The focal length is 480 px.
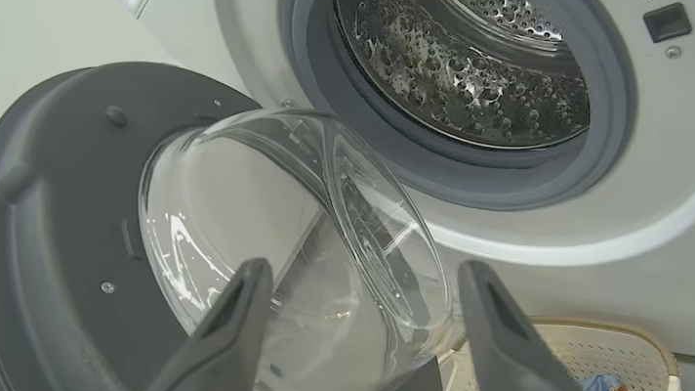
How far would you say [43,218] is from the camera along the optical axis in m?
0.231

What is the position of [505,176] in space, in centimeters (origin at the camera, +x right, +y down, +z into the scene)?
(16.1, -2.0, 50.2)

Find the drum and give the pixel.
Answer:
(465, 55)

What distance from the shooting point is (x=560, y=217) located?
478 mm

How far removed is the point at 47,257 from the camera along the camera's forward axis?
22.4cm

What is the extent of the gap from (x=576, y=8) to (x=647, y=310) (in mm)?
354

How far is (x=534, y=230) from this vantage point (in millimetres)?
515

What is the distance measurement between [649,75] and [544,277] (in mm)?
287

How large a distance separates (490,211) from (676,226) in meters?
0.181

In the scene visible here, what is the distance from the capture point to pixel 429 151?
572 mm

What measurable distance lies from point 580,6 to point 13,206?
0.337 meters

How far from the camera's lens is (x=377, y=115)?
1.881 ft

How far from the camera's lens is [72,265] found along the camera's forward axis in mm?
229

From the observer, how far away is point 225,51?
19.24 inches

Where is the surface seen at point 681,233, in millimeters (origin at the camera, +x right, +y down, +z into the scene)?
(269, 30, 385)
